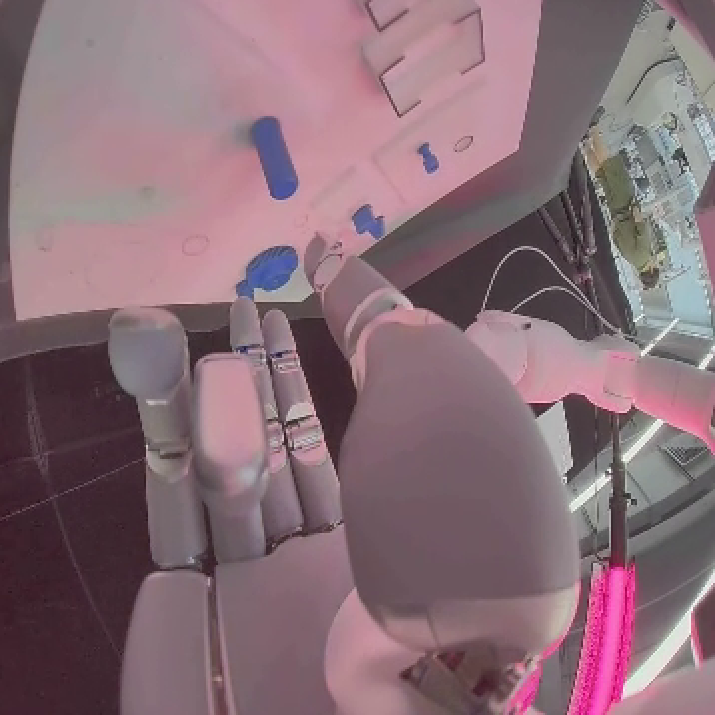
farther from camera: pixel <480, 208> or pixel <260, 252>? Format: JSON Answer: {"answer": "pixel <480, 208>"}
Which of these two is further from the camera: pixel <564, 200>, pixel <356, 202>? Format: JSON Answer: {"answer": "pixel <564, 200>"}
Which of these is closer to the viewer: pixel <266, 104> or pixel <500, 330>? Format: JSON Answer: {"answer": "pixel <266, 104>"}
Say the depth of pixel <536, 224>. (in metres) A rough figure will do. Format: JSON Answer: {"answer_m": 0.63}
Tell me how far it is between pixel <536, 224> and pixel <480, 208>. (in metres) A rough figure will do. Format: JSON Answer: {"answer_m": 0.36}
Pixel <260, 252> and pixel <500, 330>: distance in metres? A rough figure will do. Format: JSON Answer: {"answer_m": 0.32}
Distance, pixel <266, 104> to pixel <356, 202> in metres? A rough figure will do. Format: JSON Answer: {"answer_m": 0.14}
